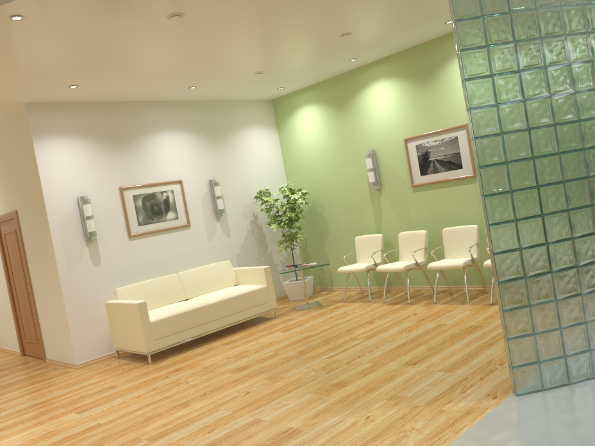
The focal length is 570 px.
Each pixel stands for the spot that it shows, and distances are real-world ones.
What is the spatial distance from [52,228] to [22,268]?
1.38 meters

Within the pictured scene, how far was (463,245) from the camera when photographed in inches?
290

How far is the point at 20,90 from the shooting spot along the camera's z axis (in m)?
6.38

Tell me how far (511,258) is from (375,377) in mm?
1623

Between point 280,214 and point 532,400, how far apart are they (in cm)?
627

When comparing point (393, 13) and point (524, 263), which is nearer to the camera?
point (524, 263)

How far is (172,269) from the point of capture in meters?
8.13

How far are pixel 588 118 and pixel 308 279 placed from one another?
5670mm

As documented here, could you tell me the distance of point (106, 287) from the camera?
7441 mm

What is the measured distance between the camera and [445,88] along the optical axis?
24.3ft

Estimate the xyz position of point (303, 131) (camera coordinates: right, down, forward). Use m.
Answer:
(0.10, -1.51, 9.35)

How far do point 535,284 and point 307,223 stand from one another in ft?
19.4

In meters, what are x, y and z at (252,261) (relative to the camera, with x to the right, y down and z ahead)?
(-0.72, 0.62, 9.15)

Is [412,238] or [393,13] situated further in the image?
[412,238]

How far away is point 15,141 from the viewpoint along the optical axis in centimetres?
739

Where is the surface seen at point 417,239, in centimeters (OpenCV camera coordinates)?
(165, 22, 782)

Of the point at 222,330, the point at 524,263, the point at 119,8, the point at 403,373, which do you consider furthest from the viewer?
the point at 222,330

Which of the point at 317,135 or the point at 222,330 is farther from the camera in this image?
the point at 317,135

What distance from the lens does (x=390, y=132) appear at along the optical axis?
8144mm

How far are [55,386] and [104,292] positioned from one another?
4.55 feet

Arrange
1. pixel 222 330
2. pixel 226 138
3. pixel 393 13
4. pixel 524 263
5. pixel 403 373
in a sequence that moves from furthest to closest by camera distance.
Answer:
1. pixel 226 138
2. pixel 222 330
3. pixel 393 13
4. pixel 403 373
5. pixel 524 263

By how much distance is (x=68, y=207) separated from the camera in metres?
7.19

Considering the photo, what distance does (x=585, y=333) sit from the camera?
157 inches
